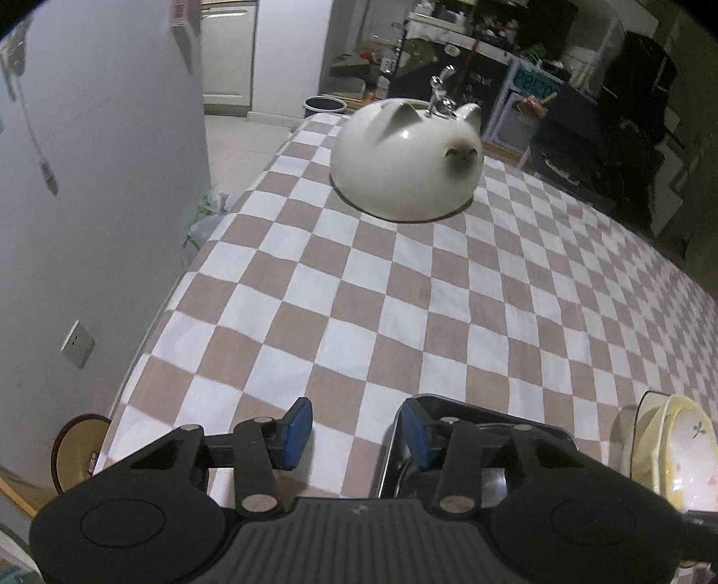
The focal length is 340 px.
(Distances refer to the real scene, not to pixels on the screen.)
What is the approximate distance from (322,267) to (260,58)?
2.030 metres

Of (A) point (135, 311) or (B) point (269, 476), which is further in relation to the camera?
(A) point (135, 311)

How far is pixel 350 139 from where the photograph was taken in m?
0.288

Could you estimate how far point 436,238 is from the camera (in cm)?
33.0

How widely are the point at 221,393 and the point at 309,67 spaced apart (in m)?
2.027

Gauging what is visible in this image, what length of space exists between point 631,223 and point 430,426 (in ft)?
6.851

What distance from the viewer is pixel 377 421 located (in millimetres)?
220

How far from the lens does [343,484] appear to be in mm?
194

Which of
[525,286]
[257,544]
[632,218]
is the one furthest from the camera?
[632,218]

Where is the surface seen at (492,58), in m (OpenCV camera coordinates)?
(0.738, -1.486, 1.289)

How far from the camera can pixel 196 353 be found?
0.716 ft

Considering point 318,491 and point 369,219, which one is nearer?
point 318,491

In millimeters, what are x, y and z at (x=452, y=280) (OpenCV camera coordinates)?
(88, -45, 303)

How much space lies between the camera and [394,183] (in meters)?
0.291

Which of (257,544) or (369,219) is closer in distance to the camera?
(257,544)

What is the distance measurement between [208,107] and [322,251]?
2.330 metres

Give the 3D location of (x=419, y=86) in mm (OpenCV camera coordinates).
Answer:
(359, -1415, 1572)

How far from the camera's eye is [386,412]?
0.736 ft

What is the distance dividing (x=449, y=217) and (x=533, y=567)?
365 mm

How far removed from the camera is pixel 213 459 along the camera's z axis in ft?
0.301

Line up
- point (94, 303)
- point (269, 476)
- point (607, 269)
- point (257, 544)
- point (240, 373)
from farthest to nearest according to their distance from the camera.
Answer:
point (94, 303), point (607, 269), point (240, 373), point (269, 476), point (257, 544)

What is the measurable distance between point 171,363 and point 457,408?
192 millimetres

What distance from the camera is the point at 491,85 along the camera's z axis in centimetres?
142.2
